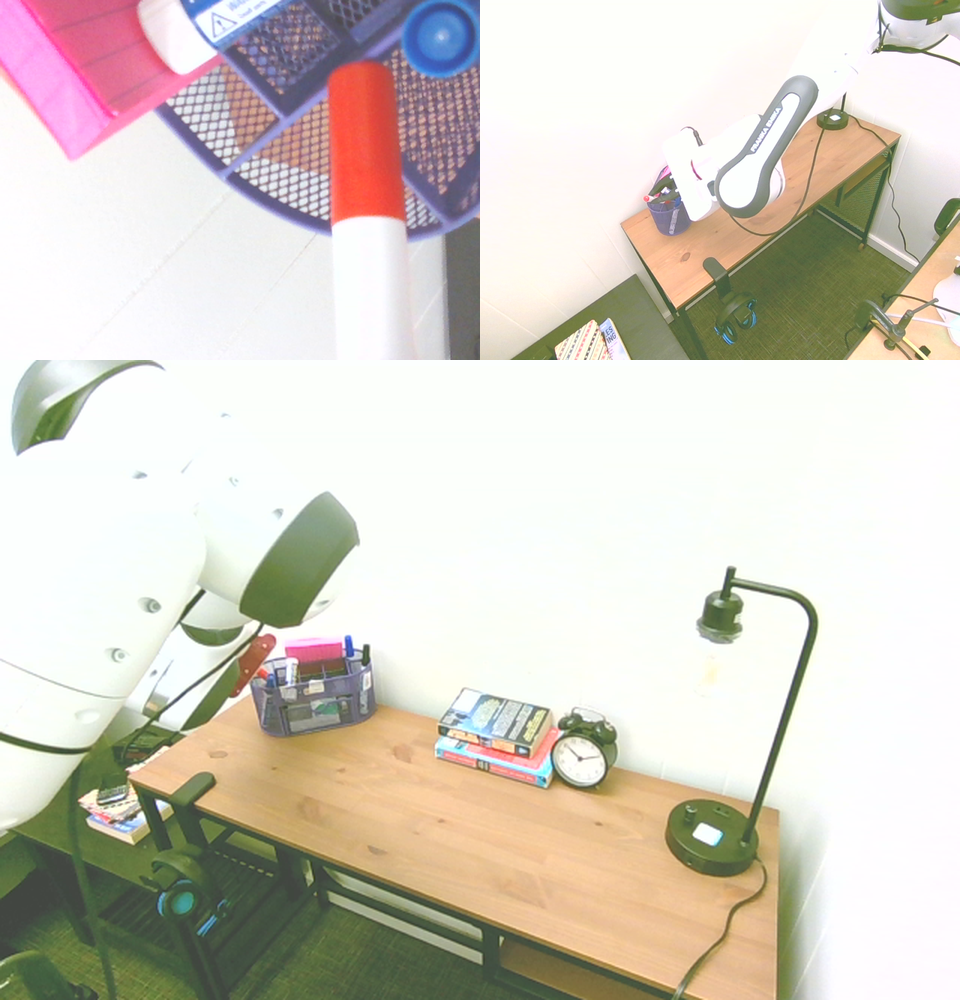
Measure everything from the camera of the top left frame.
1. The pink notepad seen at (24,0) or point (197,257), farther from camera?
Point (197,257)
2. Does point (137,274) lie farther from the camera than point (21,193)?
Yes
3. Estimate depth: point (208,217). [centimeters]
44.8 centimeters
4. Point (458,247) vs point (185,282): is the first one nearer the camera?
No
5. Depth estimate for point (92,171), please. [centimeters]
36.1 centimeters
